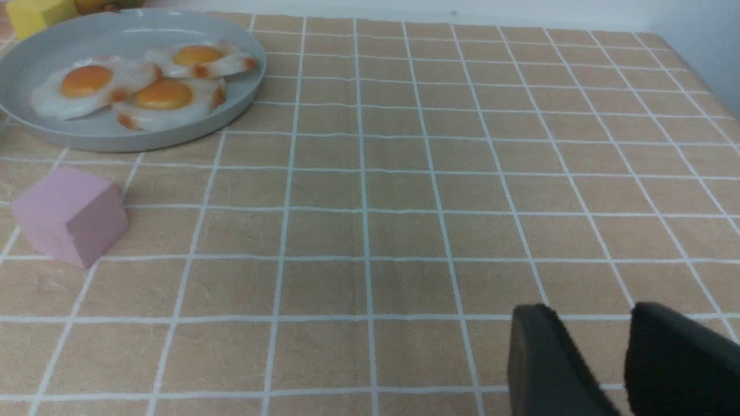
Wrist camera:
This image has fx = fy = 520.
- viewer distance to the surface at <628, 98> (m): 0.454
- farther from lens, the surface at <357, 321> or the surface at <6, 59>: surface at <6, 59>
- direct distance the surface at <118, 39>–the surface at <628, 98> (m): 0.435
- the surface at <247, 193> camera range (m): 0.328
